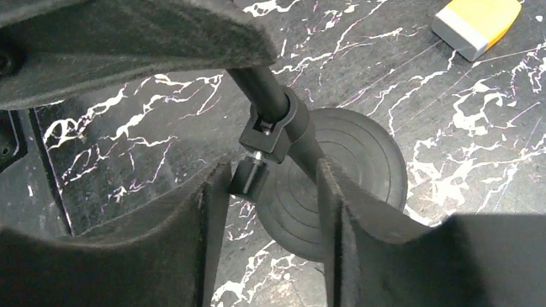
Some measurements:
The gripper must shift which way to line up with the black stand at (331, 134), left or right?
That's right.
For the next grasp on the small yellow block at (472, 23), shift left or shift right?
I'd say right.
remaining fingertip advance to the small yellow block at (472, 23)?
About 14.2 centimeters.
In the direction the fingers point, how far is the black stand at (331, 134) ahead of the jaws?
9.2 centimeters along the approach axis.
